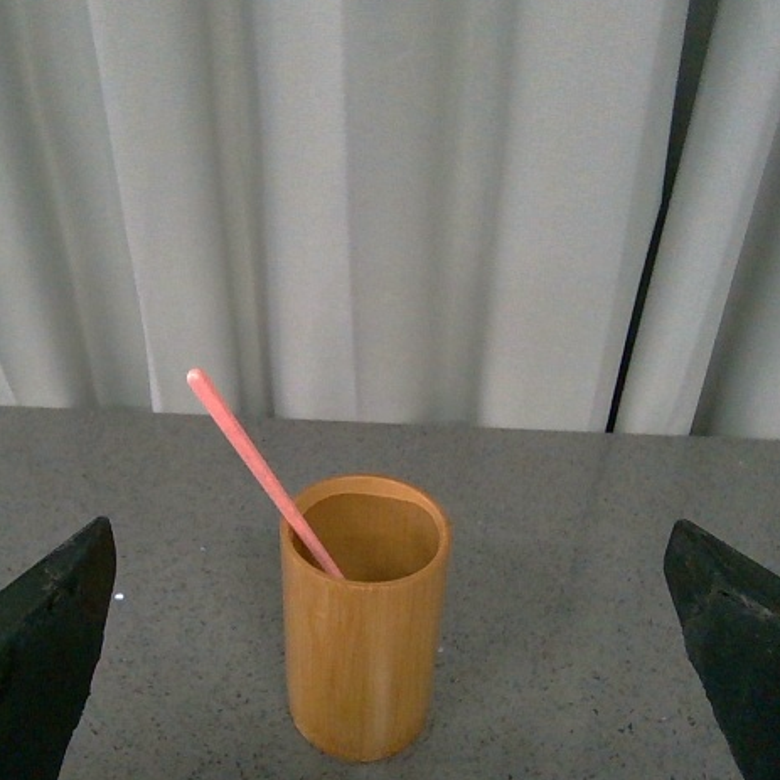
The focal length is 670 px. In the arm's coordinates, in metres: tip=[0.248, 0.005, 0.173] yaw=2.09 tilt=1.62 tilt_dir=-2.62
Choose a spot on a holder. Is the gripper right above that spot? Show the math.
Holder: pixel (364, 642)
Where the gripper would land: below the picture
Offset right in the picture ~ 0.005 m
Offset up in the picture ~ 0.141 m
Picture right, in the arm's axes = (cos(yaw), sin(yaw)) = (cos(2.09), sin(2.09)) = (-0.496, 0.868)
Picture up, in the arm's axes = (-sin(yaw), cos(yaw)) = (-0.868, -0.496)
Move = offset right * picture right + offset up * picture up = 0.005 * (-0.496, 0.868) + 0.141 * (-0.868, -0.496) = (-0.125, -0.066) m
Goal = tip + move = (0.248, 0.005) + (-0.125, -0.066) = (0.123, -0.061) m
Length of the move = sqrt((-0.125)**2 + (-0.066)**2) = 0.141 m
Lined up (within 0.02 m)? 0.141 >= 0.02, so no
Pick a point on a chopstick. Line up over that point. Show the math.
Chopstick: pixel (263, 472)
Where the gripper would land: below the picture
Offset right in the picture ~ -0.039 m
Offset up in the picture ~ 0.178 m
Picture right, in the arm's axes = (cos(yaw), sin(yaw)) = (cos(2.09), sin(2.09)) = (-0.496, 0.868)
Picture up, in the arm's axes = (-sin(yaw), cos(yaw)) = (-0.868, -0.496)
Move = offset right * picture right + offset up * picture up = -0.039 * (-0.496, 0.868) + 0.178 * (-0.868, -0.496) = (-0.135, -0.122) m
Goal = tip + move = (0.248, 0.005) + (-0.135, -0.122) = (0.113, -0.117) m
Length of the move = sqrt((-0.135)**2 + (-0.122)**2) = 0.182 m
Lined up already (within 0.02 m)? 0.182 >= 0.02, so no
